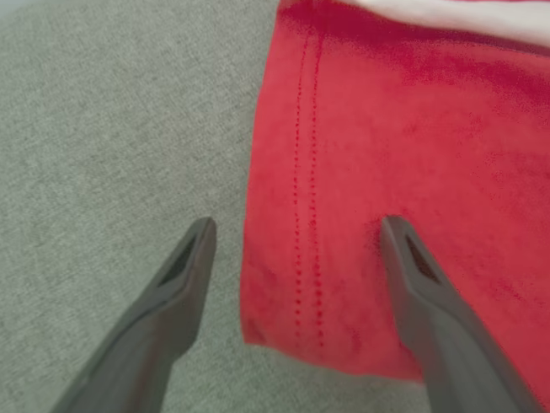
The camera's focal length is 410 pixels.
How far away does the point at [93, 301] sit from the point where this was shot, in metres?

0.136 m.

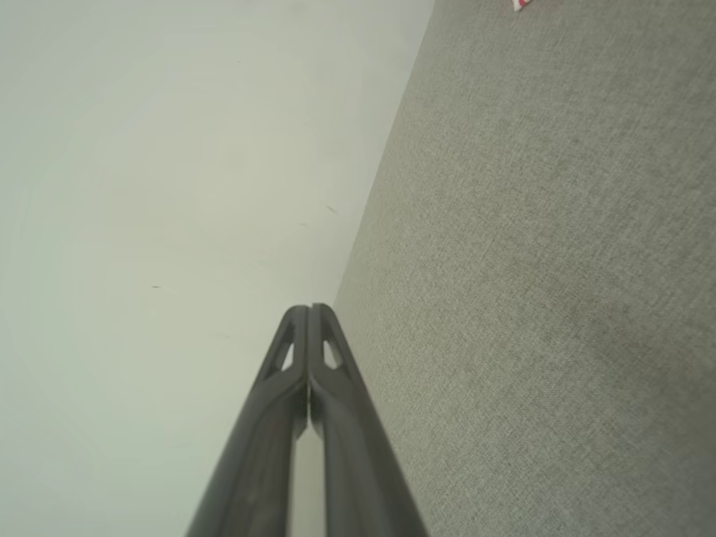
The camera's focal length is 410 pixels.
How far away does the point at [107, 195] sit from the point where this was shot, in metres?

0.556 m.

